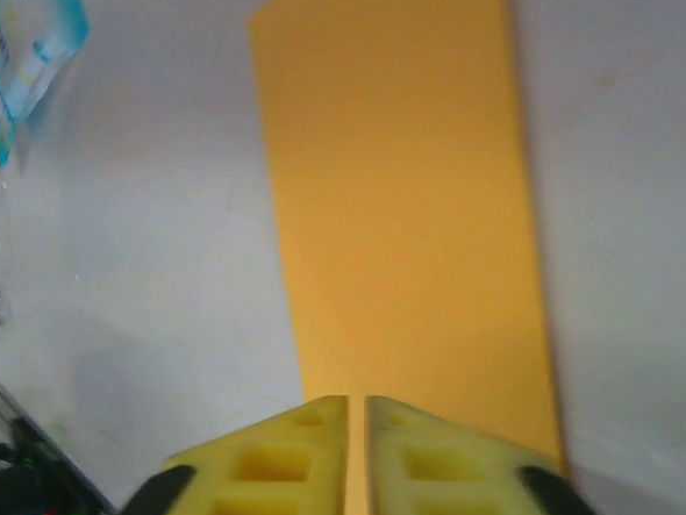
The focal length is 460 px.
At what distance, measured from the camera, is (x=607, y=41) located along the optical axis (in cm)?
9.9

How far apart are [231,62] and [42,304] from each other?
32.0cm

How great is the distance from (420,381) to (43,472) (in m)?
0.418

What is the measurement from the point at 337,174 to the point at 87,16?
0.218m

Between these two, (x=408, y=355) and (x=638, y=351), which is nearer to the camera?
(x=638, y=351)

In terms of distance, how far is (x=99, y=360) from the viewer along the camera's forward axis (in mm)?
323

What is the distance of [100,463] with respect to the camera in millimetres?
347

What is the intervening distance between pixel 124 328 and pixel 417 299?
0.714ft

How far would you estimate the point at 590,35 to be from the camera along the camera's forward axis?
0.332 ft

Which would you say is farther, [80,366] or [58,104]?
[80,366]

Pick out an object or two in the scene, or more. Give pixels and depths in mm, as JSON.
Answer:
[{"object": "blue-and-white packet", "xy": [23, 56], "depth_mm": 310}]

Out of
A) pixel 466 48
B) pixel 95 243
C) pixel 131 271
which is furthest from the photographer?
pixel 95 243

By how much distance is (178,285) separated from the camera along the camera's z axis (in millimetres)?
236

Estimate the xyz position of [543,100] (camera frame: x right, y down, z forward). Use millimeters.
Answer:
(49, -38, 110)

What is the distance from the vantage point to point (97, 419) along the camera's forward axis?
340 millimetres

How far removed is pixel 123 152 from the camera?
0.258 meters

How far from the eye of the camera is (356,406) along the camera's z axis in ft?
0.538

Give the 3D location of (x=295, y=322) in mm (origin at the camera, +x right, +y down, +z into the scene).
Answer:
(-18, 25, 179)
